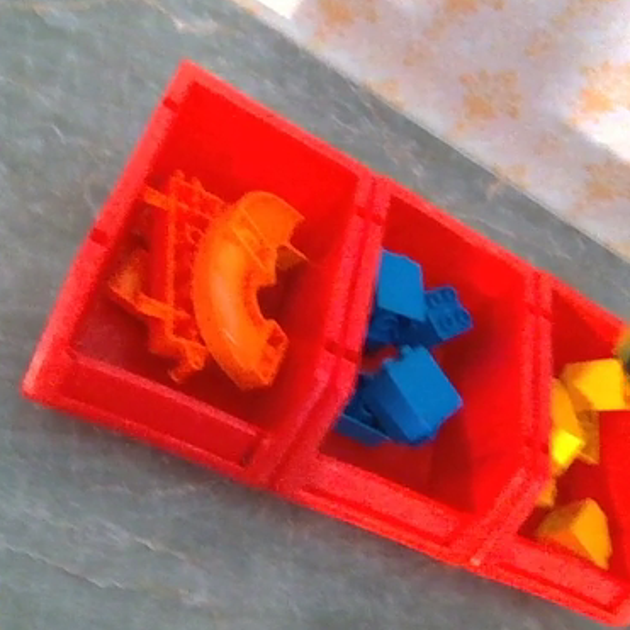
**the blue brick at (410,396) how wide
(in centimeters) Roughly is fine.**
4

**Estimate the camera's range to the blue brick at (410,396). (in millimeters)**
349

